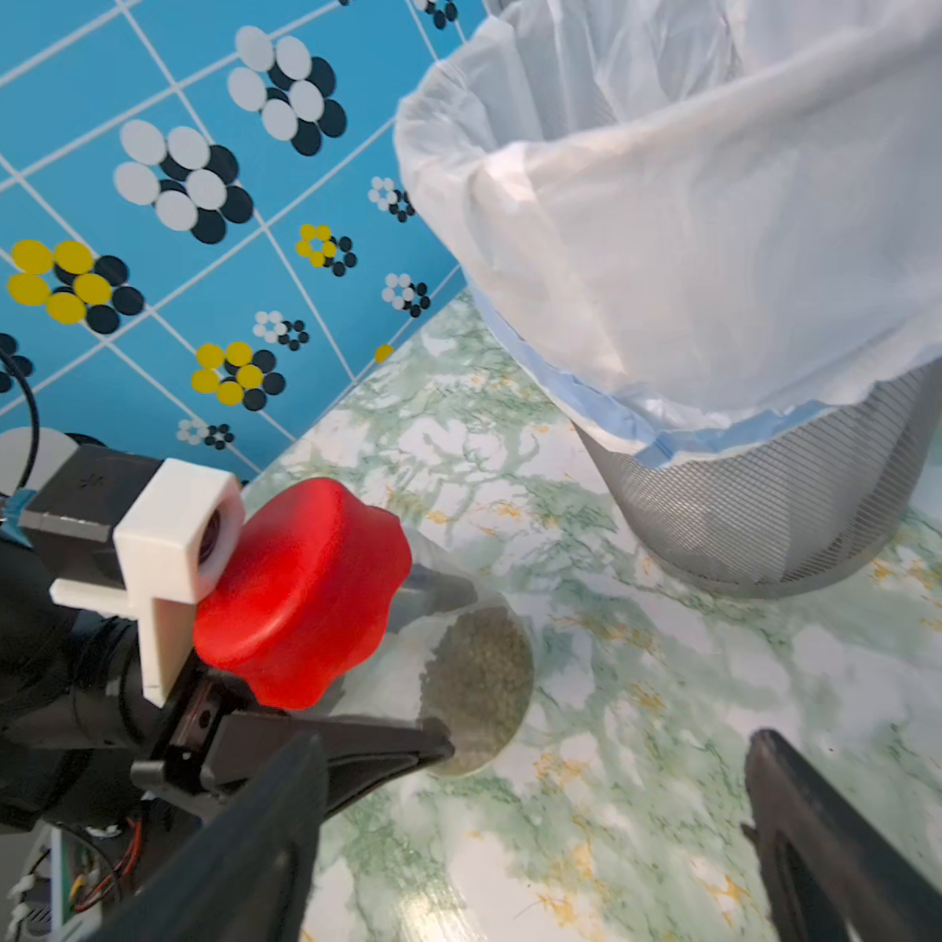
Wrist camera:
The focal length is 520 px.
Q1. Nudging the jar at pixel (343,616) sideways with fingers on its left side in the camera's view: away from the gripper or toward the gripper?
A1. Toward the gripper.

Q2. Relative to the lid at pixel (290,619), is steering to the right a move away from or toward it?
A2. Away from.

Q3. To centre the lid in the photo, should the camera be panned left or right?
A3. Left.

